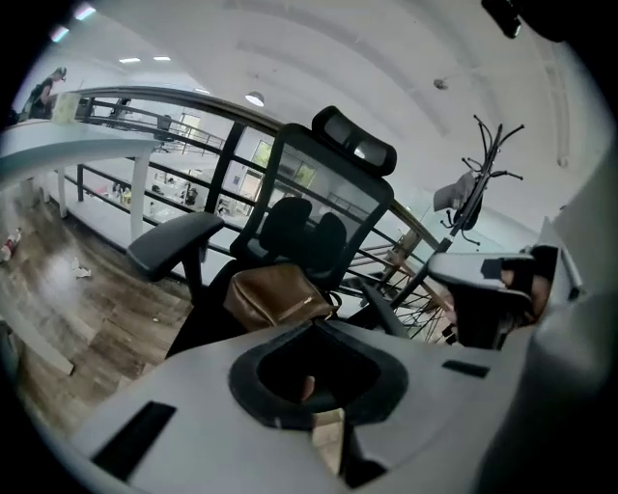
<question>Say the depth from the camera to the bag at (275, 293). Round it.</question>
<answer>around 39 cm</answer>
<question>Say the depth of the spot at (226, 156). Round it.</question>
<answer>around 57 cm</answer>
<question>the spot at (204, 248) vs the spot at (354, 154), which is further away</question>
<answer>the spot at (204, 248)</answer>
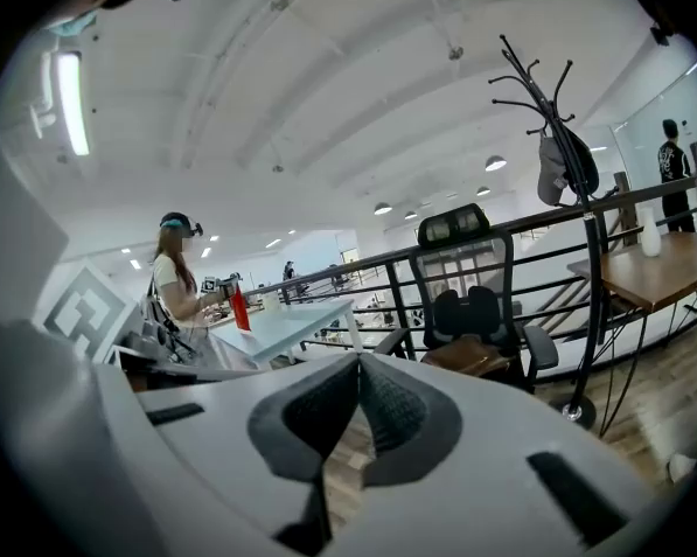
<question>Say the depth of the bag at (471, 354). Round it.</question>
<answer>around 63 cm</answer>
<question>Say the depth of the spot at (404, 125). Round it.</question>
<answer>around 281 cm</answer>
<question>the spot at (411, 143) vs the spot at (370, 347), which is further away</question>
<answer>the spot at (411, 143)</answer>
